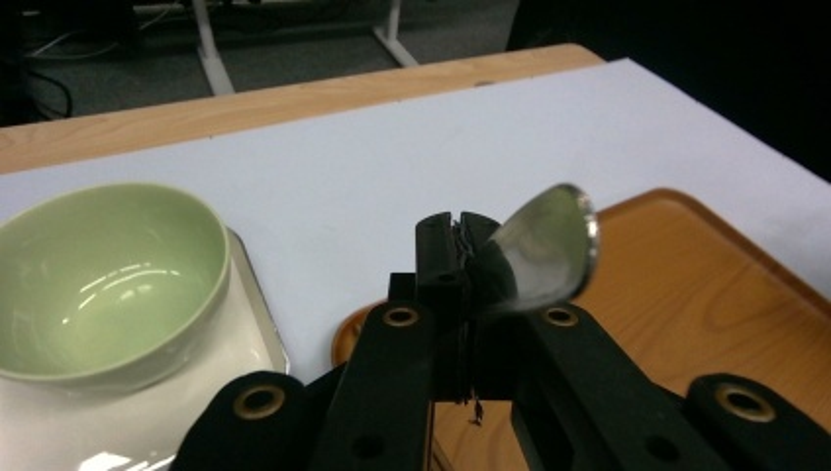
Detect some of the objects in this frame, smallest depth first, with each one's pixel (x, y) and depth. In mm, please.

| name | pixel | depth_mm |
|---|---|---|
| white tray | [40, 428] | 218 |
| green bowl | [118, 287] | 262 |
| brown wooden tray | [684, 293] | 341 |

